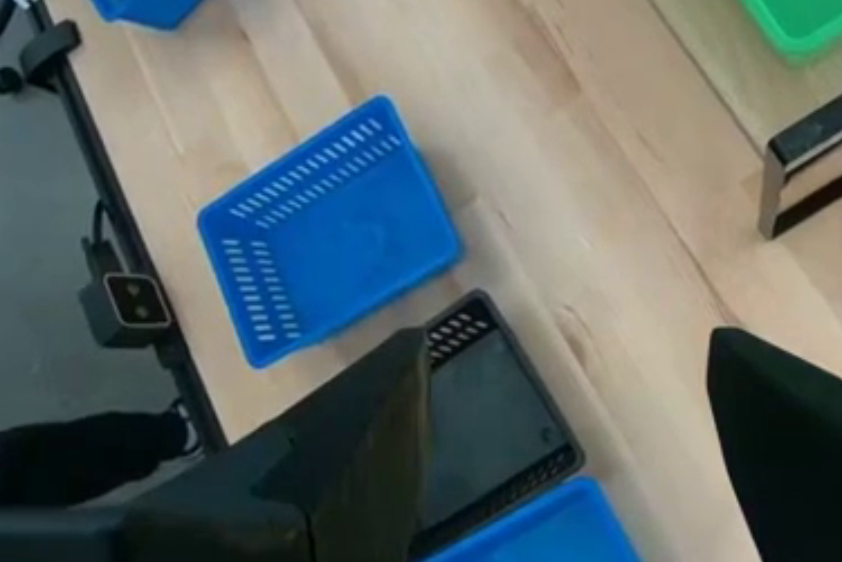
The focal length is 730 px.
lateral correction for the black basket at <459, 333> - left
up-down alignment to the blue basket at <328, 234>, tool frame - down 5.0 in
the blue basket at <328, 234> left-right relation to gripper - left
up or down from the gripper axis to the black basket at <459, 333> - down
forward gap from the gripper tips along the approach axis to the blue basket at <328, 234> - 15.0 in
